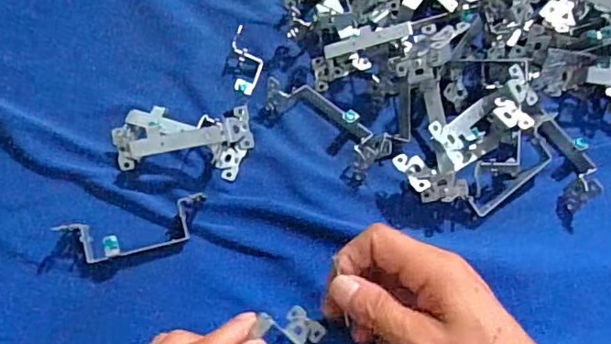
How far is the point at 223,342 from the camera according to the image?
0.300 metres

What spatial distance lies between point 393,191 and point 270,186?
9.3 centimetres

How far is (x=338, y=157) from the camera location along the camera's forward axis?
42.2 cm

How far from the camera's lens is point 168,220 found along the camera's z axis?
1.303 feet

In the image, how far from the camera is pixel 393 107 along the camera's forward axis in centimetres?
43.5

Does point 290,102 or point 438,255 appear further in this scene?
point 290,102

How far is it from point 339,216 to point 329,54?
0.129 m

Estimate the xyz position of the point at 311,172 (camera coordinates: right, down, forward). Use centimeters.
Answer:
(0.5, 0.1, 41.7)

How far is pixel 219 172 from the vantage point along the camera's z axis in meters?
0.415

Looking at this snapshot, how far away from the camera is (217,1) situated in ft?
1.625

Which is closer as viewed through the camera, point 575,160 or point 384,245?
point 384,245

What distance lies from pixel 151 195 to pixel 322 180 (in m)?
0.131

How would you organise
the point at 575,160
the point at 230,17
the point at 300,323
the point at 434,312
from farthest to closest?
1. the point at 230,17
2. the point at 575,160
3. the point at 300,323
4. the point at 434,312

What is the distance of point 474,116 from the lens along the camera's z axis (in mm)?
421

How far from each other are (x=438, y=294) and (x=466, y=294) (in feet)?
0.047

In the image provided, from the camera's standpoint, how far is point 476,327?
0.270m

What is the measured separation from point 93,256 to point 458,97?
0.982 ft

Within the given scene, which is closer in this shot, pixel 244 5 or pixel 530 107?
pixel 530 107

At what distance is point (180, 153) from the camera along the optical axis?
0.425 meters

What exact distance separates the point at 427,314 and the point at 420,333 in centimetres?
1.1

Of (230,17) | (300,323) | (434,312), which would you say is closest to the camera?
(434,312)

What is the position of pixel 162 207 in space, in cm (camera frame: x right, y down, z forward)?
(-10.7, 2.7, 40.2)

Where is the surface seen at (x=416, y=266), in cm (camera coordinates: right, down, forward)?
(6.0, 5.1, 28.9)
